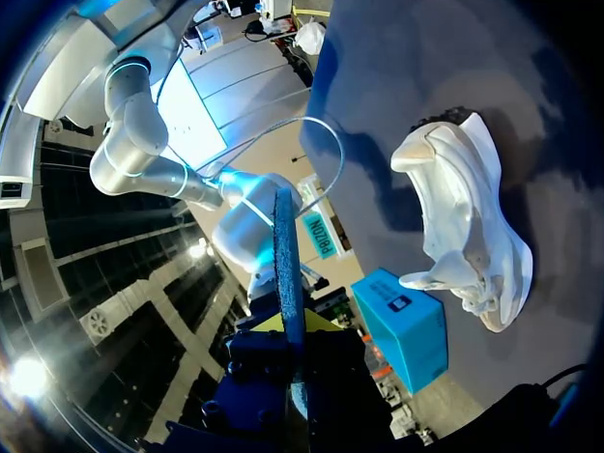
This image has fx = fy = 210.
### Depth reading at the surface at <389, 202>?
about 45.4 cm

### What depth does the camera see the surface at <199, 360> at?
about 421.0 cm

### What's the front-to-back distance from the surface at <271, 246> to the surface at <308, 185>, relative to the camera?
about 134.3 cm

### Range to the surface at <417, 117>?
about 23.6 cm

### Estimate the camera's range to the surface at <388, 304>.
about 49.6 cm

### Is the surface at <443, 283> less than 28 cm out from the lens? (Y/N)
Y

### Quick check: how far is the surface at <388, 304> from the surface at <443, 283>?
about 40.4 cm

